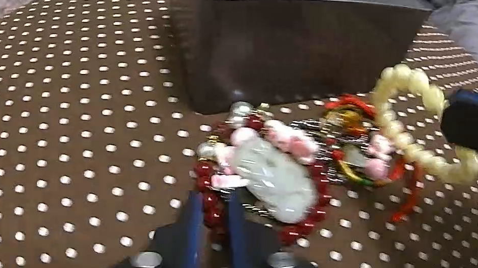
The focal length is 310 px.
[request] Keeping the jewelry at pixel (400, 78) where it is, which way must the pale jade pendant be moved to reach it, right or left?
[reply] right
[request] If you start at the pale jade pendant and move toward the jewelry in the picture, do you go down or up?
[reply] up
